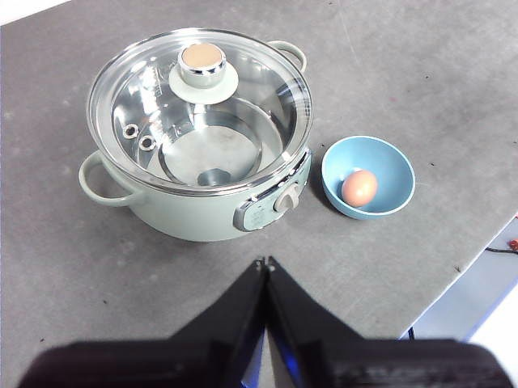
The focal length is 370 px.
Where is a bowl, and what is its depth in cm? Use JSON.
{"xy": [397, 166], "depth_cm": 48.6}
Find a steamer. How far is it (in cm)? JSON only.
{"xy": [203, 138], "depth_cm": 50.9}
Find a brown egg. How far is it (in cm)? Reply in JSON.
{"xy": [359, 187], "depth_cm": 47.3}
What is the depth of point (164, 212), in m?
0.386
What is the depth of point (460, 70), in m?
0.655
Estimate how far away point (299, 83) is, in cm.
44.0
